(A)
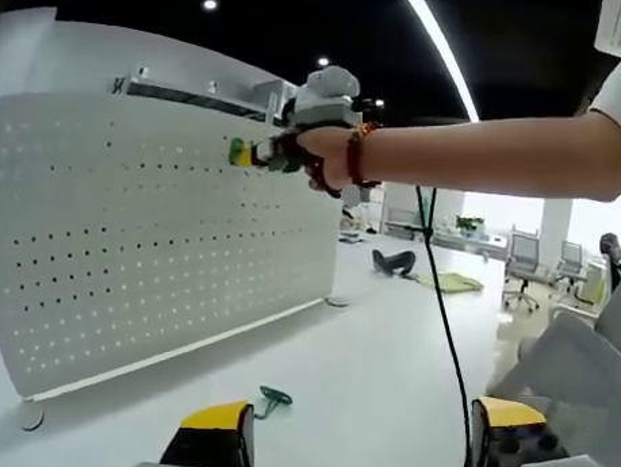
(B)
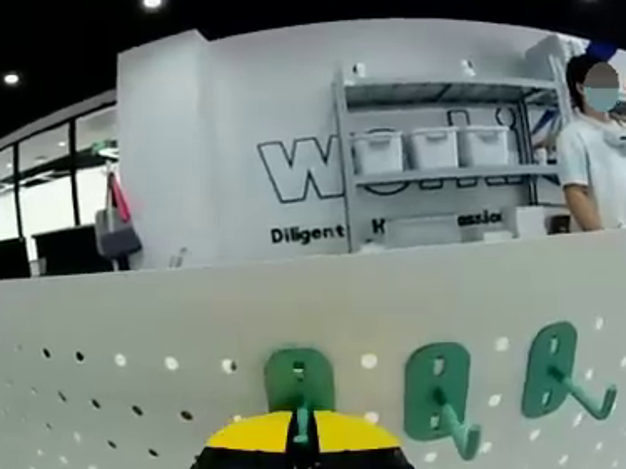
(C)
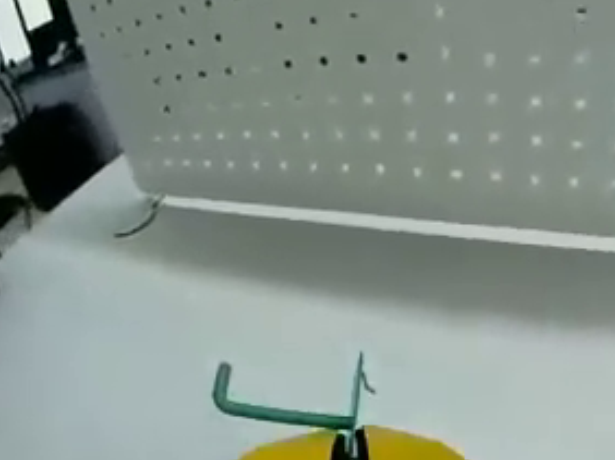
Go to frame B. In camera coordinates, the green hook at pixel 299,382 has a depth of 12.0 cm.
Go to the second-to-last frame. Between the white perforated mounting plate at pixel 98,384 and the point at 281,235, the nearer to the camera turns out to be the white perforated mounting plate at pixel 98,384.
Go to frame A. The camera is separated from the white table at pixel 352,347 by 47.9 cm.
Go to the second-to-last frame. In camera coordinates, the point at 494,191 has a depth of 239.1 cm.
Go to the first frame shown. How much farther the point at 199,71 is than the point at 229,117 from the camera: 218.6 cm.
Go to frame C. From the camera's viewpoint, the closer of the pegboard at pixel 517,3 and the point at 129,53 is the pegboard at pixel 517,3.
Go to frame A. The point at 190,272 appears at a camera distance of 40.9 cm.
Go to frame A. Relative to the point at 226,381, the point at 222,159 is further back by 6.9 cm.
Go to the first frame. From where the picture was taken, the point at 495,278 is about 113.8 cm away.
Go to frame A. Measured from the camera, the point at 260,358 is 42.3 cm away.
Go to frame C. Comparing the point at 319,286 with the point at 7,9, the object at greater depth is the point at 7,9.
